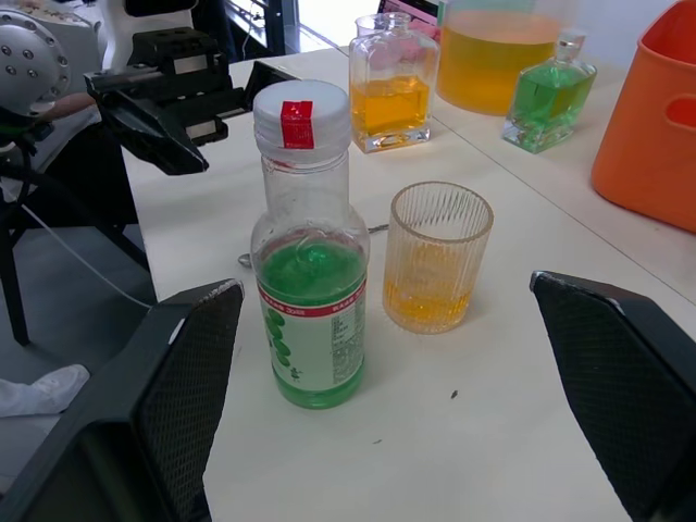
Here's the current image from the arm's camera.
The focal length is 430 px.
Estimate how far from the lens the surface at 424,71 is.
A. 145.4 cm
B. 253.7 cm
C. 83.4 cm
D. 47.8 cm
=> D
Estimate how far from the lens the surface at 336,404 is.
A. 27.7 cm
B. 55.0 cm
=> A
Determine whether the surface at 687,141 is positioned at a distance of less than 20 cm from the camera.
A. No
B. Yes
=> A
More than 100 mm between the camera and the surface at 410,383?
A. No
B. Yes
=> B
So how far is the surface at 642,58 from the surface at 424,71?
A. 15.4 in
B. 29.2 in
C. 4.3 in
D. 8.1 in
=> D
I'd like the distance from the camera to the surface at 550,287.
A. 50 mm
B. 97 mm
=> B
